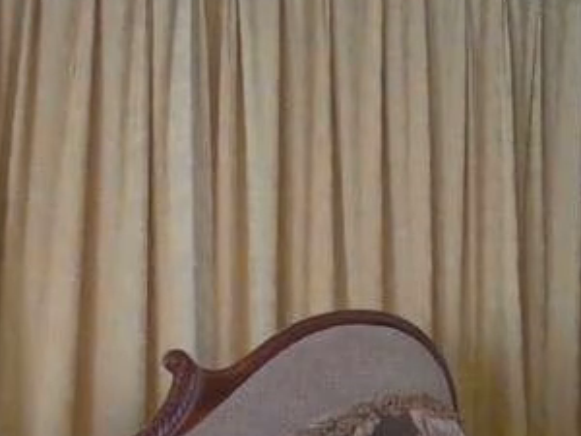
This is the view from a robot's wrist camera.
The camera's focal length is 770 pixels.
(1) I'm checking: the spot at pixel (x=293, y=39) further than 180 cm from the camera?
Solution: Yes
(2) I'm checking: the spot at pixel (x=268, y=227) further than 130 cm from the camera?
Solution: Yes
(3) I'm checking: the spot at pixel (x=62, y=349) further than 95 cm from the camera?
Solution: Yes
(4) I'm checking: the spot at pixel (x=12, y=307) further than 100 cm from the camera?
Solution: Yes
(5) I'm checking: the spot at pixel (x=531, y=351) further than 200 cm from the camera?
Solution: Yes
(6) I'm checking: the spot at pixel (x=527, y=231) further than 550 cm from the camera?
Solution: No
